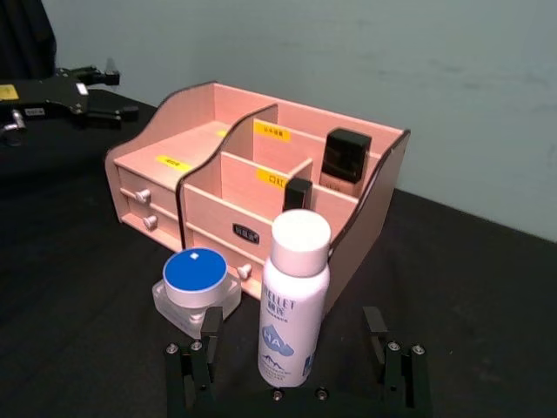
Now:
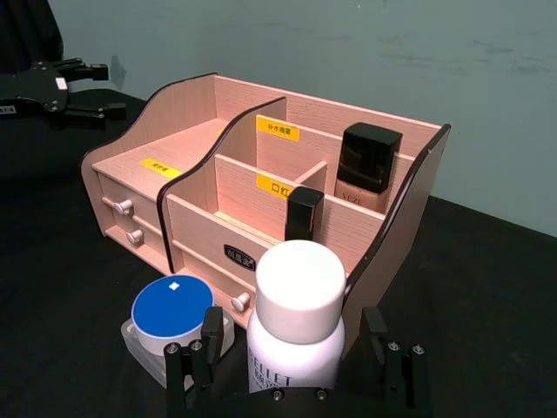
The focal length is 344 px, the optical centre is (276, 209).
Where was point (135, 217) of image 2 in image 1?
[151, 204]
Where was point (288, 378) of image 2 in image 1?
[292, 302]
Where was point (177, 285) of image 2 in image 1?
[197, 255]
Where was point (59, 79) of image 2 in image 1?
[80, 85]
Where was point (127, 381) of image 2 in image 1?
[156, 332]
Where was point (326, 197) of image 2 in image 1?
[314, 186]
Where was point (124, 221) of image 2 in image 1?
[138, 209]
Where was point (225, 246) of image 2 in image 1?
[234, 224]
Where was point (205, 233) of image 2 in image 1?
[217, 215]
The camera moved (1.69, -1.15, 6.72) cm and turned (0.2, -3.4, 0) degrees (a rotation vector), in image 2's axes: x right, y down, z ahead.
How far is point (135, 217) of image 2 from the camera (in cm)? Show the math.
Same point in image 1: (151, 204)
Lens distortion: small
With the camera's turn undone = (151, 204) rotated by (-0.2, 3.4, 0) degrees = (174, 205)
Shift in x = 174 - 135 = 39 px
Pixels from centre = 174 - 276 = -102 px
Depth = (focal length * move right - pixels from centre * move ahead) / shift = (344 * 1.69 - (-102) * 6.72) / 39 = (581.36 - (-685.44)) / 39 = 1266.8 / 39 = 32.5 cm
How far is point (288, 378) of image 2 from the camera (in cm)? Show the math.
Same point in image 1: (292, 302)
Lens distortion: small
With the camera's turn undone = (292, 302) rotated by (-0.2, 3.4, 0) degrees = (313, 304)
Shift in y = 304 - 378 = -74 px
Pixels from centre = 304 - 209 = 95 px
Depth = (focal length * move down - pixels from centre * move ahead) / shift = (344 * (-1.15) - 95 * 6.72) / (-74) = (-395.6 - 638.4) / (-74) = -1034 / (-74) = 14.0 cm
